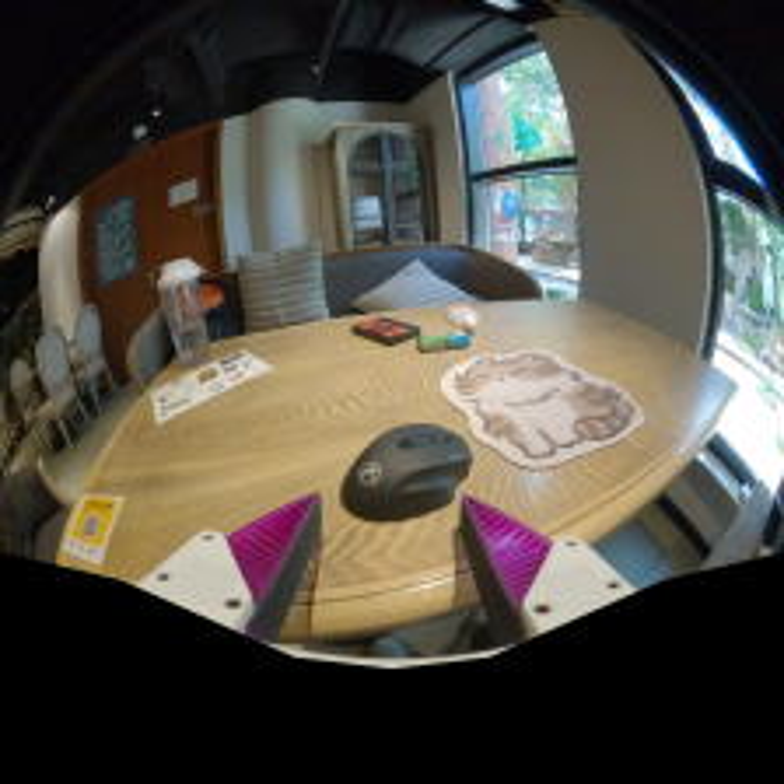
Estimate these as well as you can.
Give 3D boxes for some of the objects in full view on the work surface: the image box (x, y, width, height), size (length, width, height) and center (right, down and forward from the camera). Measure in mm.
- black computer mouse: [343, 424, 129, 98], [102, 64, 38], [15, 66, 238] mm

